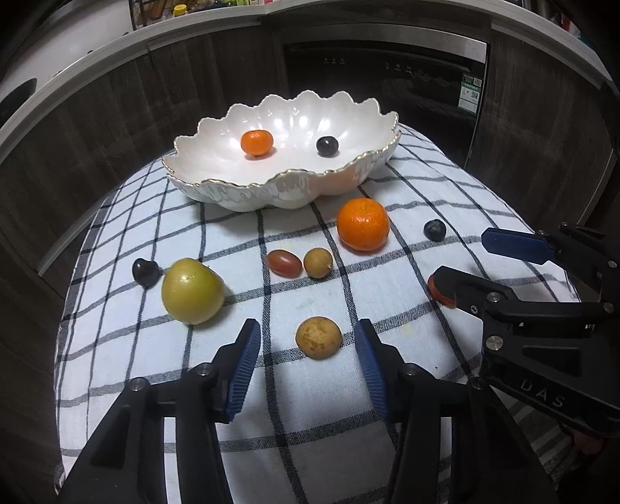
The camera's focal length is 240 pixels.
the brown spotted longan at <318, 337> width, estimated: 27 millimetres
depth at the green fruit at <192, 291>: 142 millimetres
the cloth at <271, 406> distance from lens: 127 millimetres
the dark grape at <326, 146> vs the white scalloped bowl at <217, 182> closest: the white scalloped bowl
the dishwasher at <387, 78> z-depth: 418 millimetres
